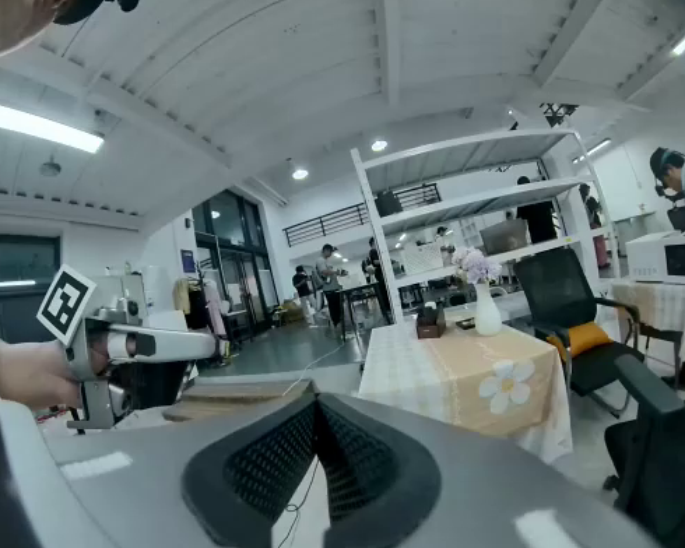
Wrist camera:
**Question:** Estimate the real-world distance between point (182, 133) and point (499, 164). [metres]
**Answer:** 3.03 m

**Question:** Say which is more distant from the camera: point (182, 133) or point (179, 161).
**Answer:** point (179, 161)

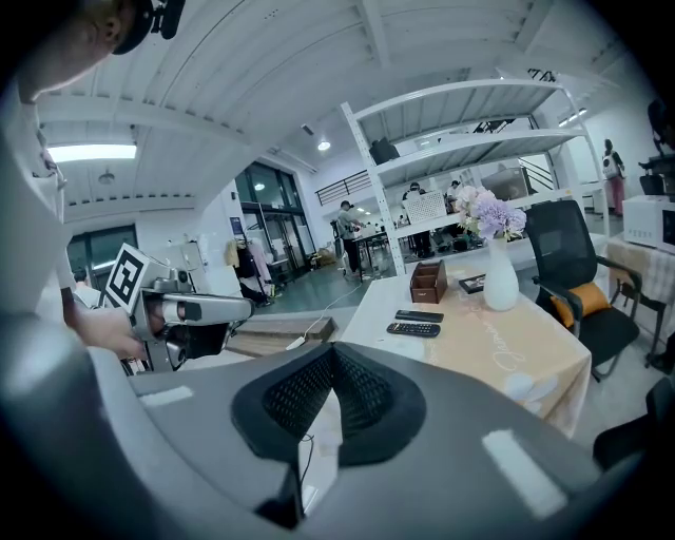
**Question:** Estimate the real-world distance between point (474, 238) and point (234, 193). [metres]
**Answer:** 5.64 m

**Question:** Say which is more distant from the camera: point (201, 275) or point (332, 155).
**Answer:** point (332, 155)

